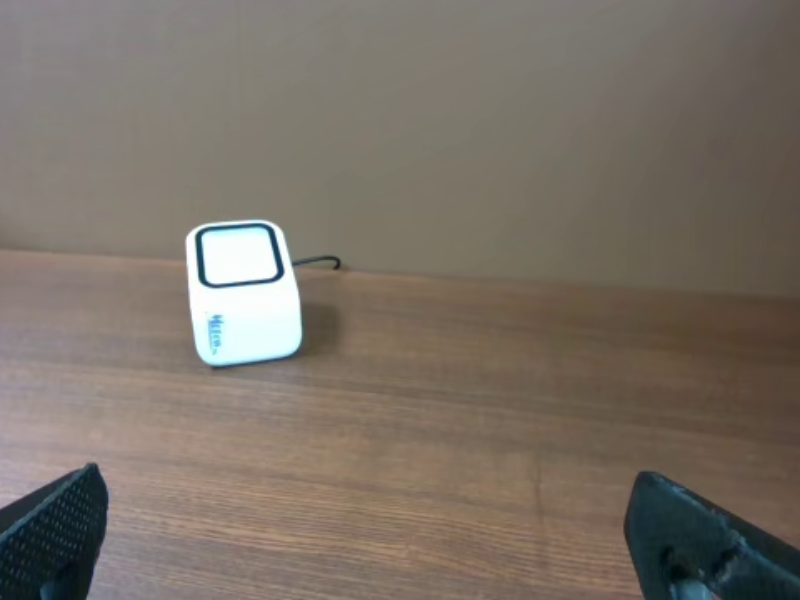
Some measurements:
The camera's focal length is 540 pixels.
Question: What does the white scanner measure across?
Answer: 86 mm

